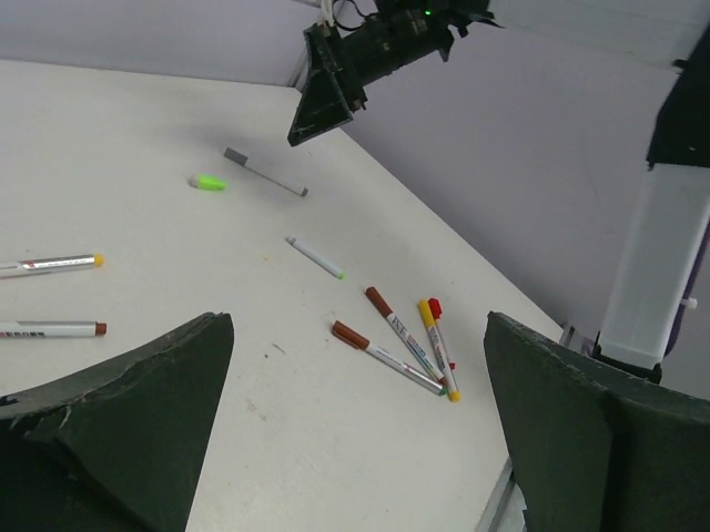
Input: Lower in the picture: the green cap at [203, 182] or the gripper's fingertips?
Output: the gripper's fingertips
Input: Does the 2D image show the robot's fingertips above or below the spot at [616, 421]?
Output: above
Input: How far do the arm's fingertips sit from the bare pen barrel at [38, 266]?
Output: 0.305 m
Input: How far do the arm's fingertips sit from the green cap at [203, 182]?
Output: 0.417 m
